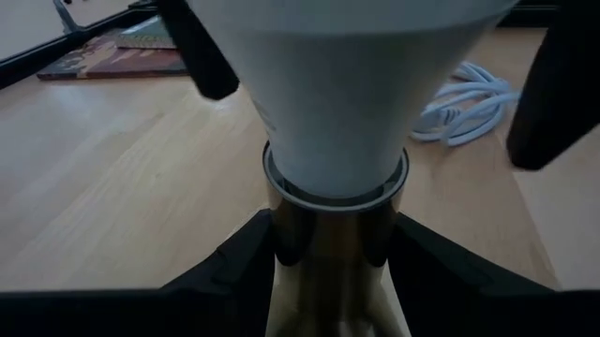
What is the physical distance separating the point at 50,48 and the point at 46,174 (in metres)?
0.248

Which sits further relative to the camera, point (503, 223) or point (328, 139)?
point (503, 223)

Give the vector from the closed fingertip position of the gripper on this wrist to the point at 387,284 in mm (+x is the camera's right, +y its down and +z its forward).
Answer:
(25, 28, 16)

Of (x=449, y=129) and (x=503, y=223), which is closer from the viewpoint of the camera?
(x=503, y=223)

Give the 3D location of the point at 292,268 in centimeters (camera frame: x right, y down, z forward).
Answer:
(-0.3, 3.1, 9.6)

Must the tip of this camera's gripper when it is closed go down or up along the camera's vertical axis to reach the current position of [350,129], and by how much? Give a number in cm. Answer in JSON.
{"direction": "up", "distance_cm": 2.7}

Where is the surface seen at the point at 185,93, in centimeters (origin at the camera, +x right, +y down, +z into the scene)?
(-11.1, -7.4, 28.6)

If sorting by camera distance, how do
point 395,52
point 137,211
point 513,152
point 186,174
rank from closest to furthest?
point 395,52
point 513,152
point 137,211
point 186,174

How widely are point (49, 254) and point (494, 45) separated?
17.15 inches

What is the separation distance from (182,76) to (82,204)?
0.580 feet

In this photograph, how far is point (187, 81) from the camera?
305 millimetres

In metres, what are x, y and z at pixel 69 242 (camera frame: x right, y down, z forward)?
(-0.127, 0.039, 0.164)

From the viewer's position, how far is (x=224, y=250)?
7.3 cm

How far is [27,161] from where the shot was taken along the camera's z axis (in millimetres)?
220

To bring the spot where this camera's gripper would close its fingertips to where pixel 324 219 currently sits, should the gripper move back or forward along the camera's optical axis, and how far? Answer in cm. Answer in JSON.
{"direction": "back", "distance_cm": 3.5}

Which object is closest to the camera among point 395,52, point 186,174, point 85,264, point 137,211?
point 395,52

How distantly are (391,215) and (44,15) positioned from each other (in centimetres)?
71.1

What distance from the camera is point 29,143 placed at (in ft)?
0.781

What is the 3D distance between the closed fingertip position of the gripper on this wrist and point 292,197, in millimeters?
39

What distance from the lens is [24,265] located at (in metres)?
0.155

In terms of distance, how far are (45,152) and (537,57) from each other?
0.296 m

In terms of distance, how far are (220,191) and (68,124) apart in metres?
0.173

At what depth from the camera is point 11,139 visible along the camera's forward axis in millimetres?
244

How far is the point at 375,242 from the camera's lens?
85 mm

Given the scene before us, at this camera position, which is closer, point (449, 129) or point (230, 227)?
point (230, 227)

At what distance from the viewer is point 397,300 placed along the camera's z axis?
0.402 feet

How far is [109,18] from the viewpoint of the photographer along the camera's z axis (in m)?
0.447
